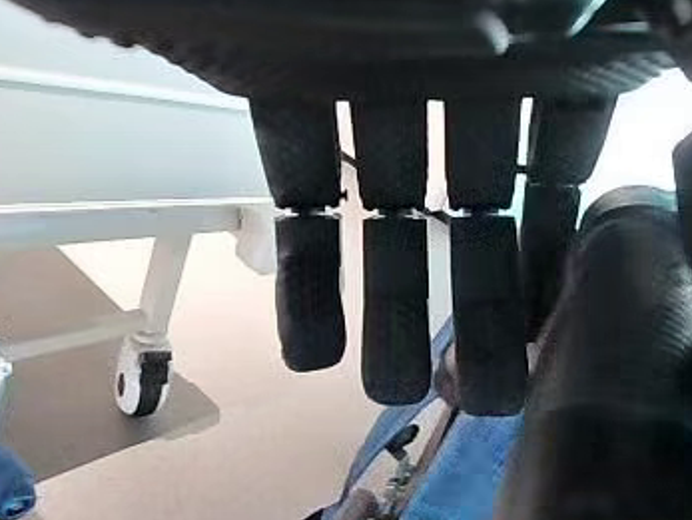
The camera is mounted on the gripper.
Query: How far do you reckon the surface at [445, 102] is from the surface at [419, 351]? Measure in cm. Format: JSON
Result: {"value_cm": 6}
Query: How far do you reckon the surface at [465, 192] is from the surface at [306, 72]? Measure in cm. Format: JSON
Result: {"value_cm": 5}
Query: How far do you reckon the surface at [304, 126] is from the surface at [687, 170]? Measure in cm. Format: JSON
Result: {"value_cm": 8}
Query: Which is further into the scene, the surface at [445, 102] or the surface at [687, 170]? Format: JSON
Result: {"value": "surface at [445, 102]"}
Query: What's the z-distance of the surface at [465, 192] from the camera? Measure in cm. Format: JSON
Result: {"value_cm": 12}
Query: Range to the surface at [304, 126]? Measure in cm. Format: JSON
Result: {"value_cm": 12}
